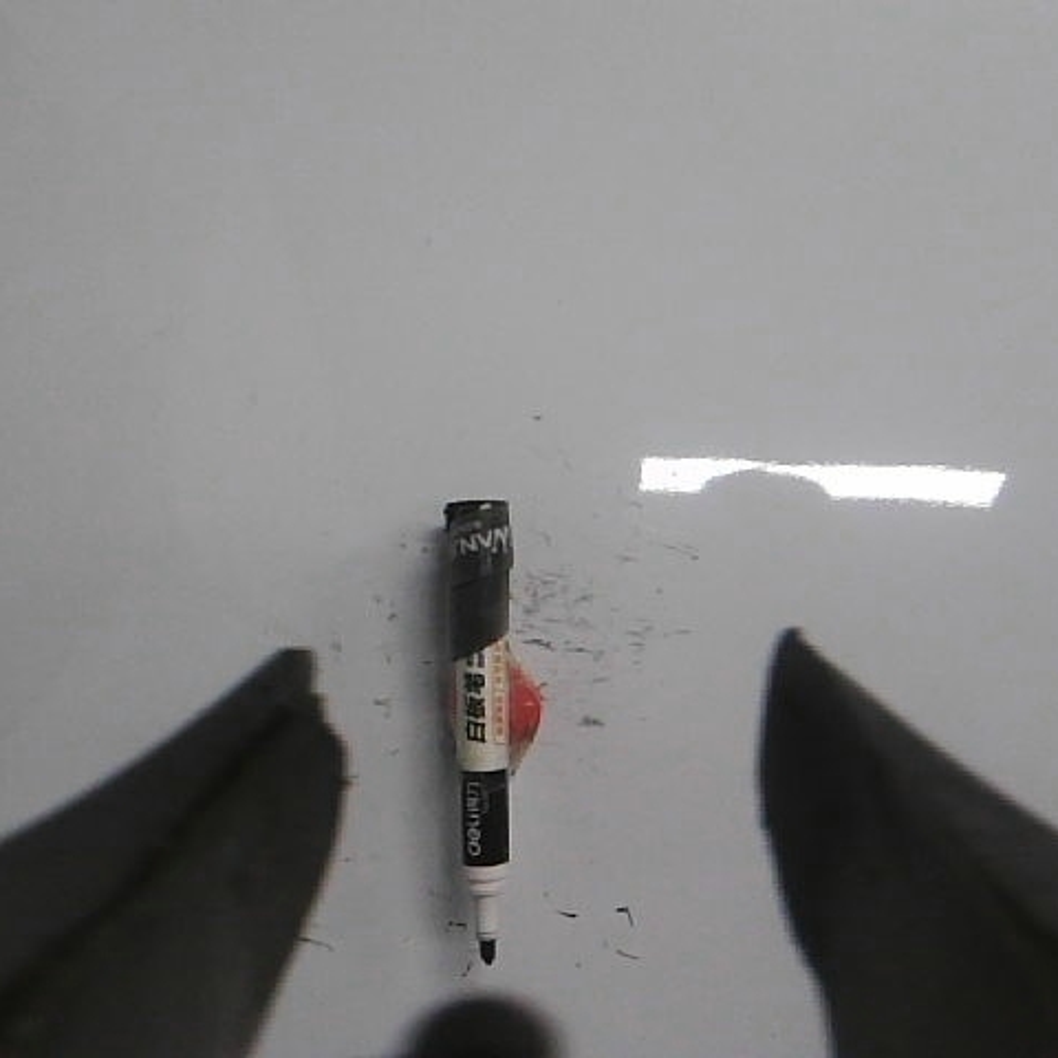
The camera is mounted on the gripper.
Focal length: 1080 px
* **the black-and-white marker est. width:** 0.6 in
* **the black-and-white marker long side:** 5.5 in
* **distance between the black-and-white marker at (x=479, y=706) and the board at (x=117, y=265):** 7.3 in
